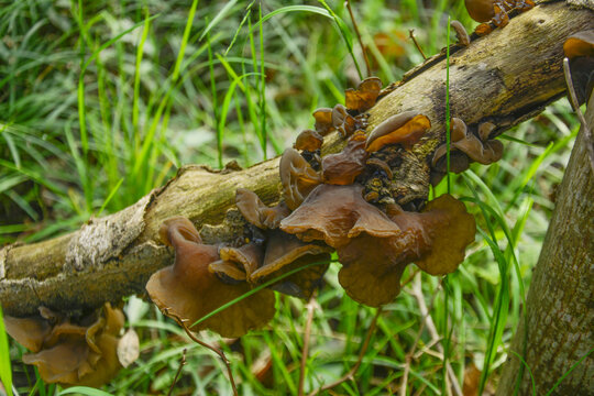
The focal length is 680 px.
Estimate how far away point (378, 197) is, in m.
0.339
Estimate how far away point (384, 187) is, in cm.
34.1
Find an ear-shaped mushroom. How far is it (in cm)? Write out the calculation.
Position in the image: (406, 249)
Edges: (341, 284), (471, 216)
Size in pixels = √((471 − 341)² + (284 − 216)²) = 147 px
Physical size ≈ 7.2 cm
Depth = focal length × physical size ÷ size in pixels = 680 × 7.2 ÷ 147 = 33.3 cm
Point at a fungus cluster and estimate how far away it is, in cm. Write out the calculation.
Position in the image: (318, 226)
Edges: (160, 305), (490, 143)
Size in pixels = √((490 − 160)² + (305 − 143)²) = 368 px
Physical size ≈ 18.4 cm
Depth = focal length × physical size ÷ size in pixels = 680 × 18.4 ÷ 368 = 34.0 cm
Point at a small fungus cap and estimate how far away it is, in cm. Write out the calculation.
Position in the image: (204, 287)
Edges: (161, 233), (253, 328)
Size in pixels = √((253 − 161)² + (328 − 233)²) = 132 px
Physical size ≈ 7.0 cm
Depth = focal length × physical size ÷ size in pixels = 680 × 7.0 ÷ 132 = 36.1 cm
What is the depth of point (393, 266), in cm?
33.3
